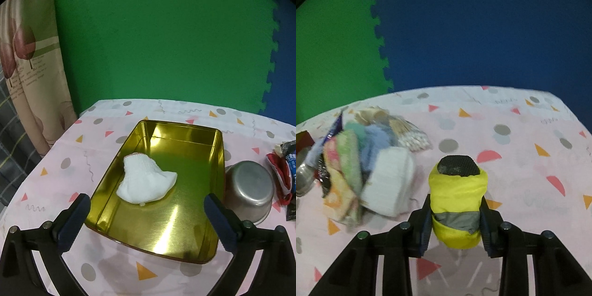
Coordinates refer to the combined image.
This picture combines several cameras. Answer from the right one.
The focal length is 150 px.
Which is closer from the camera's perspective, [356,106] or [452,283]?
[452,283]

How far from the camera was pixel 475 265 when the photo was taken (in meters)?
0.108

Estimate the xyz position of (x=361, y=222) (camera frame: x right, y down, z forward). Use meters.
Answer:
(-0.109, 0.094, 0.147)

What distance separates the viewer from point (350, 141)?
161 mm

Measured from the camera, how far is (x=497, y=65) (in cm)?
35.4

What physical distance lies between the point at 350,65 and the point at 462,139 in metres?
0.451

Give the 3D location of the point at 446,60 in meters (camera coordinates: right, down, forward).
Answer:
(0.001, -0.252, 0.358)

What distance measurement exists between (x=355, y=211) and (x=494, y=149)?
0.212 m

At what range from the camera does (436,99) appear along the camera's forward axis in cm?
35.1

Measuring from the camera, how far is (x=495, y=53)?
0.330 metres

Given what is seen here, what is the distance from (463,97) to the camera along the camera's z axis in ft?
1.144

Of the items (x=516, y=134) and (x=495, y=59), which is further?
(x=495, y=59)

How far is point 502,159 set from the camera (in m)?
0.202

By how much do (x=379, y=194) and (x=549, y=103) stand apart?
468mm

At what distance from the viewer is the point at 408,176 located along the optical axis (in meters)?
0.164

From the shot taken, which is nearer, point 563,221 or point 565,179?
point 563,221

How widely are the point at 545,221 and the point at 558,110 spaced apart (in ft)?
1.116
